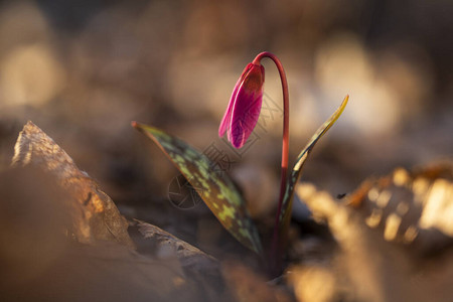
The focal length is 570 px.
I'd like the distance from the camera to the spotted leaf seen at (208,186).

0.240 m

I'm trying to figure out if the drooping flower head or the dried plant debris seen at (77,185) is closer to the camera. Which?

the dried plant debris

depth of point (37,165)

0.185 m

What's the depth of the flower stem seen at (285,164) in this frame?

0.233 m

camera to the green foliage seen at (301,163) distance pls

0.223 m

